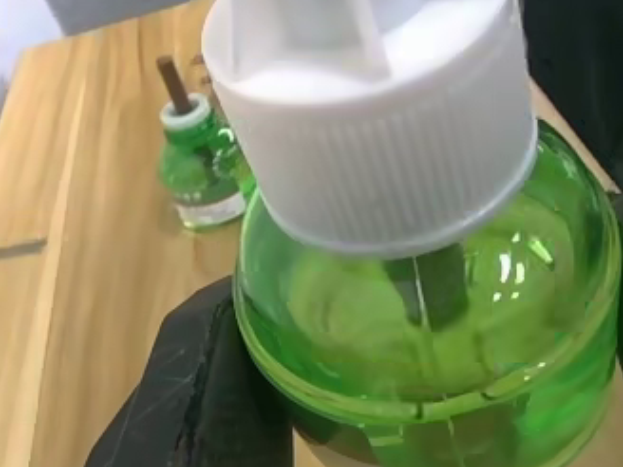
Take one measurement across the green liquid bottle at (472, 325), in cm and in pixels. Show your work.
True size ~ 3.7 cm
Opposite edges: (269, 378), (618, 288)
Size in pixels = sqrt((618 - 269)**2 + (378 - 288)**2) = 360 px
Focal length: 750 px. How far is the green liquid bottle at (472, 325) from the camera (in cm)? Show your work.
Depth = focal length * true size / size in pixels = 750 * 3.7 / 360 = 7.7 cm
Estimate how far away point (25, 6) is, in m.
0.65
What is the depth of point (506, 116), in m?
0.06
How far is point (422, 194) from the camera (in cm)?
6.3
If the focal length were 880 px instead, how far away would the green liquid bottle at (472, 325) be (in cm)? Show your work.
Depth = focal length * true size / size in pixels = 880 * 3.7 / 360 = 9.0 cm
